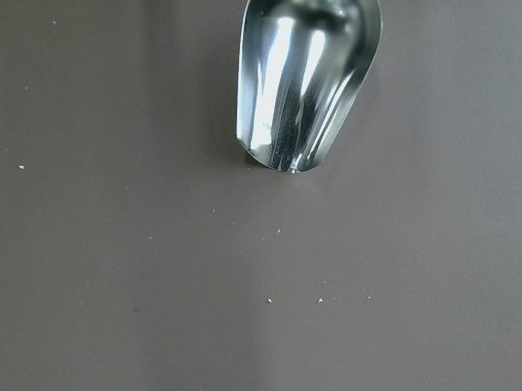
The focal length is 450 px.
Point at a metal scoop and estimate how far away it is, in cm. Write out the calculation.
Position in the image: (307, 79)
Edge pixels: (237, 84), (359, 87)
Apparent size = √((359 - 237)² + (87 - 84)²) = 122 px
Real size ≈ 8.8 cm
Depth = focal length × real size / apparent size = 450 × 8.8 / 122 = 32.5 cm
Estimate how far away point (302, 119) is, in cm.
33.1
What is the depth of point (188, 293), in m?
0.35
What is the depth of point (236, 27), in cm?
35.5
